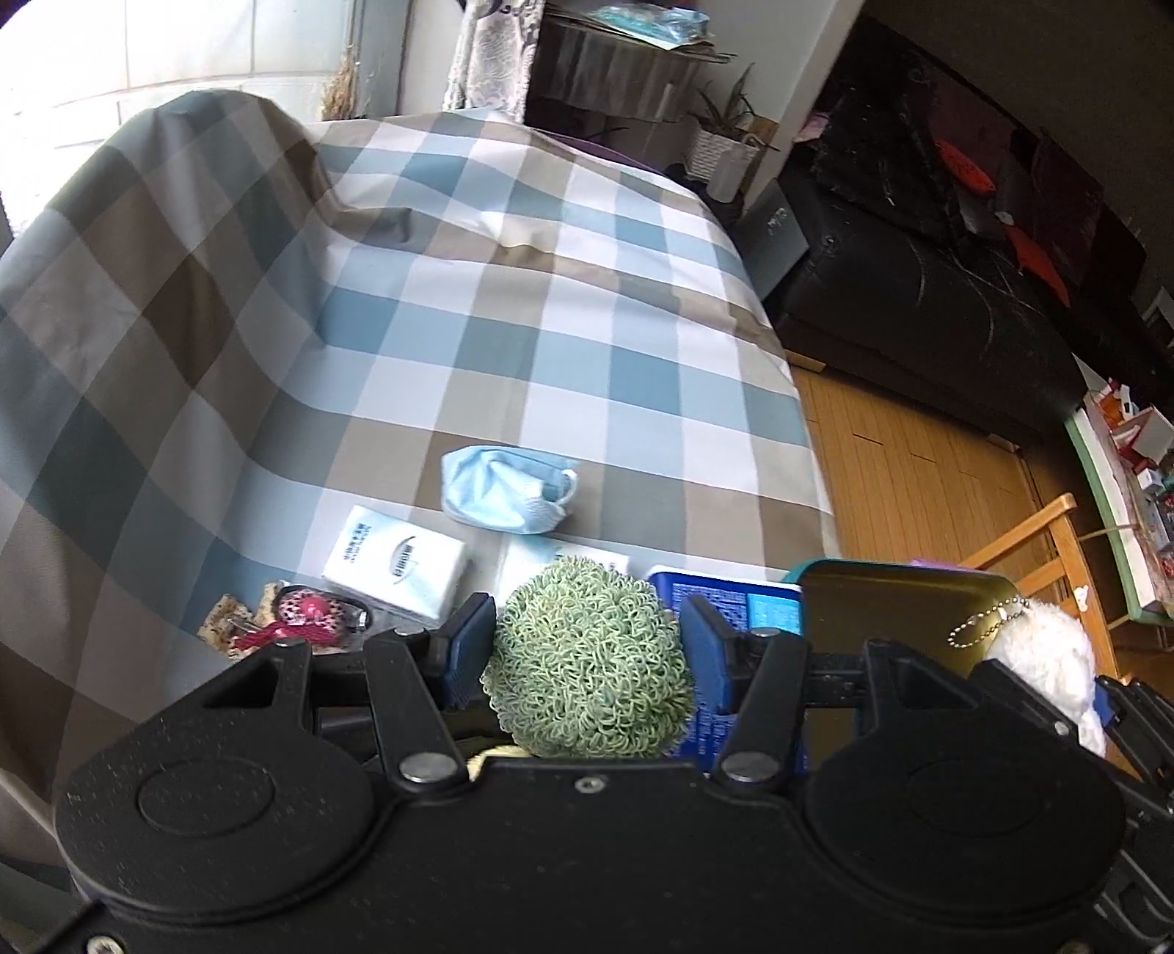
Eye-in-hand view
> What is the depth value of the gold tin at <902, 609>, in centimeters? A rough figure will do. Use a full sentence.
The gold tin at <902, 609> has a depth from the camera of 40 cm.
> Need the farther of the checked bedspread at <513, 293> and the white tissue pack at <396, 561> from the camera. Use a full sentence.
For the checked bedspread at <513, 293> versus the white tissue pack at <396, 561>, the deeper object is the checked bedspread.
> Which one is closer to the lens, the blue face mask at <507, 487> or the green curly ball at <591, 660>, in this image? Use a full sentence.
Weighing the blue face mask at <507, 487> against the green curly ball at <591, 660> for camera distance, the nearer is the green curly ball.
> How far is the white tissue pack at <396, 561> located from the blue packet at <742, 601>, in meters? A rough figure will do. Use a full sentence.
Measured point to point, the white tissue pack at <396, 561> and the blue packet at <742, 601> are 0.20 m apart.
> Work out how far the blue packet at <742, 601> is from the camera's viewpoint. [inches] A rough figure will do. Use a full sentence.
The estimated depth of the blue packet at <742, 601> from the camera is 12 in.
